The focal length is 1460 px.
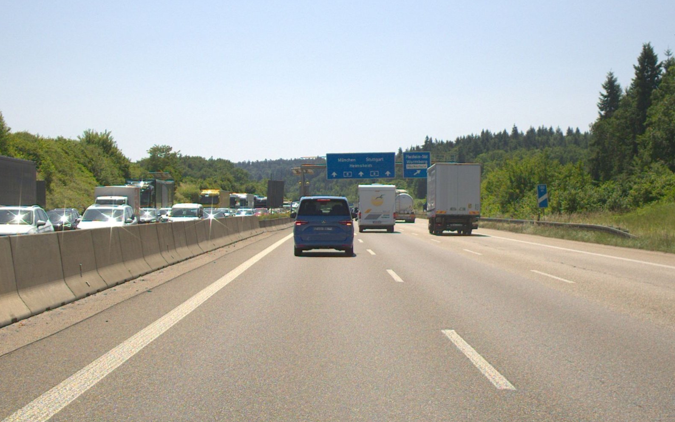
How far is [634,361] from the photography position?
1440 centimetres

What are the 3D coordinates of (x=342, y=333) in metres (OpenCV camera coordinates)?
(0.06, 1.46, 17.55)

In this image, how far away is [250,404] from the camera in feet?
36.7

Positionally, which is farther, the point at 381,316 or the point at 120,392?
the point at 381,316

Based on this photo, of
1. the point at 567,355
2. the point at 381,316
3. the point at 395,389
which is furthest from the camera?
the point at 381,316

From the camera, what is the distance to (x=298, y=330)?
1782 cm

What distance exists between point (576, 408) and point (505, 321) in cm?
837

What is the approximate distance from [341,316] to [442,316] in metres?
1.40

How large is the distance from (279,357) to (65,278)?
29.8 ft

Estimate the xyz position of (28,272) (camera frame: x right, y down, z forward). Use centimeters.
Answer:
(-436, 87, 2053)

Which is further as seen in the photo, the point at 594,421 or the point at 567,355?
the point at 567,355

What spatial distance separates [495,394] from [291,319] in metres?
7.97

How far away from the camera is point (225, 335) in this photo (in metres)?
17.2

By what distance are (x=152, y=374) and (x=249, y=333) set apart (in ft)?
13.9

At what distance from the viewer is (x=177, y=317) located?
774 inches

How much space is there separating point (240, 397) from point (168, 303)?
37.3ft

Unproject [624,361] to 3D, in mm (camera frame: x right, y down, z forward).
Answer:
(2840, 1482, 14415)

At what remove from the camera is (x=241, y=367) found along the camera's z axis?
13725mm

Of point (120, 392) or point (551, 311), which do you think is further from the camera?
point (551, 311)

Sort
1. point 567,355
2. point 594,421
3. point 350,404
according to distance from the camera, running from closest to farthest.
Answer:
1. point 594,421
2. point 350,404
3. point 567,355

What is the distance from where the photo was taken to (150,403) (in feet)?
36.8

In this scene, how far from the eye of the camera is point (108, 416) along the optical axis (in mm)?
10558

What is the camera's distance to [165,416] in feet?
34.7
